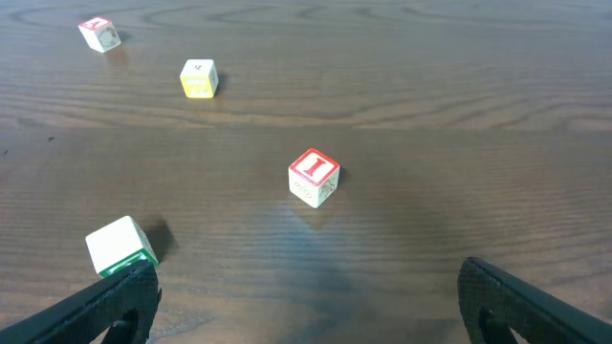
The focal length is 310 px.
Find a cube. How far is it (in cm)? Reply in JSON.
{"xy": [313, 170], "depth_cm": 24.0}
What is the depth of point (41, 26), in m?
0.453
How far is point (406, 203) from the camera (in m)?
0.258
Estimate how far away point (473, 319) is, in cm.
8.5
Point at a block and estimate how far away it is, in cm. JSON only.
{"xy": [198, 75], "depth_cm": 32.4}
